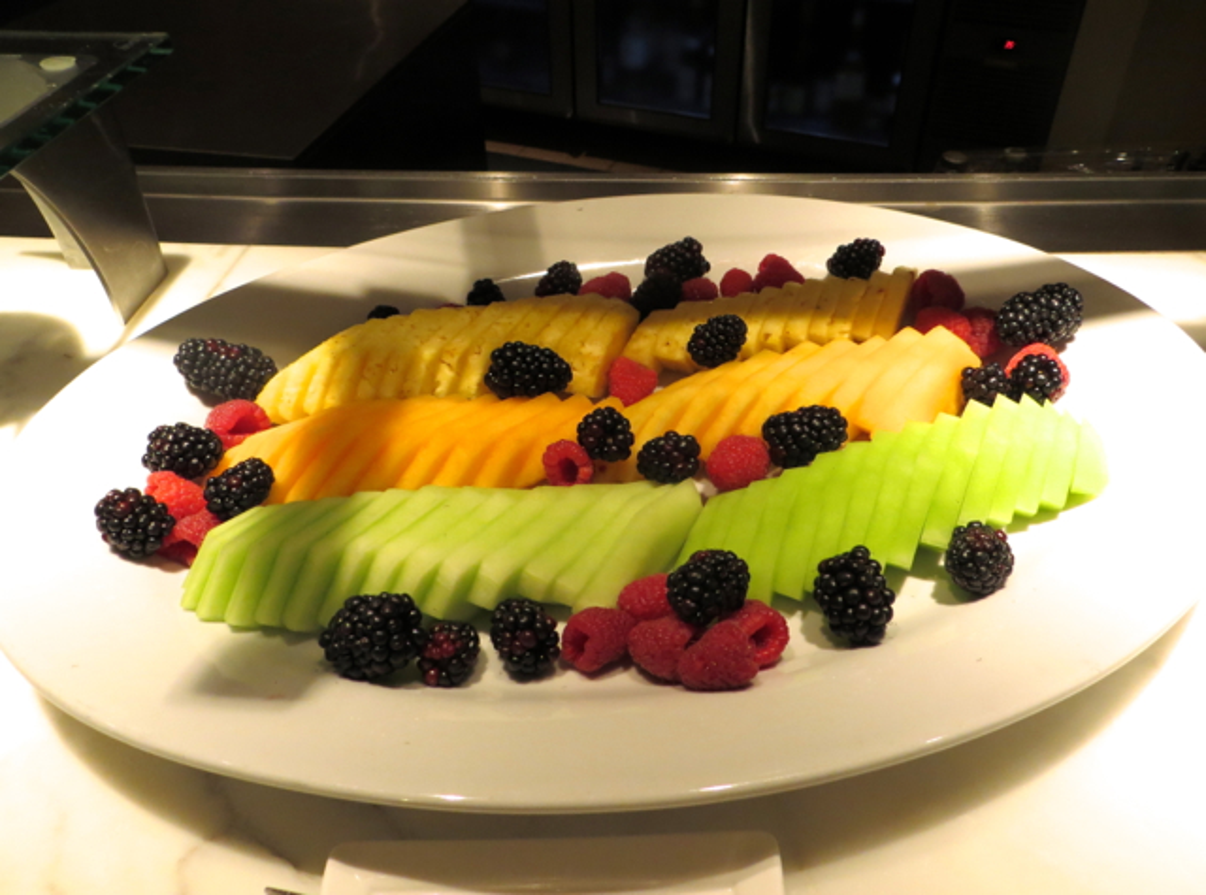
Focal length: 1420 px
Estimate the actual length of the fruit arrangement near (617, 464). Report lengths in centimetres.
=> 35.5 centimeters or so.
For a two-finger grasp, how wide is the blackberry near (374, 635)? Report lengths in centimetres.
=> The blackberry near (374, 635): about 2.5 centimeters.
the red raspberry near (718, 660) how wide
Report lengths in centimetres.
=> Looks like 1.9 centimeters.
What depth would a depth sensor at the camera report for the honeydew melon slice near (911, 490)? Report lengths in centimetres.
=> It's roughly 47.8 centimeters from the lens.
